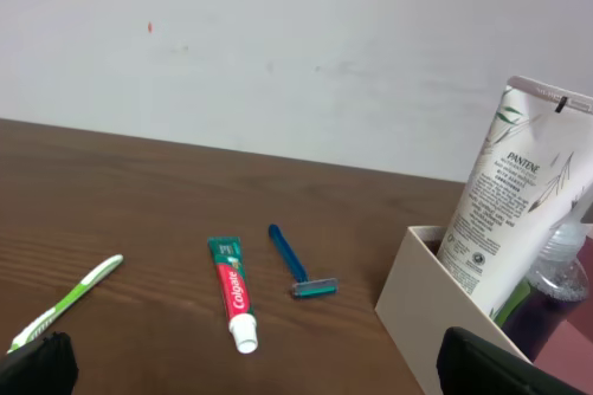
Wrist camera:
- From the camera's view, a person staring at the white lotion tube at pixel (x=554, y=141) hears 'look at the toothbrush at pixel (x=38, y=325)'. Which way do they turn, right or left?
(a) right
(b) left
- (b)
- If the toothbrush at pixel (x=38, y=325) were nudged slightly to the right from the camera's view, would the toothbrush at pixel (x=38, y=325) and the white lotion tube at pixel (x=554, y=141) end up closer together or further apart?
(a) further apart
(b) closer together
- (b)
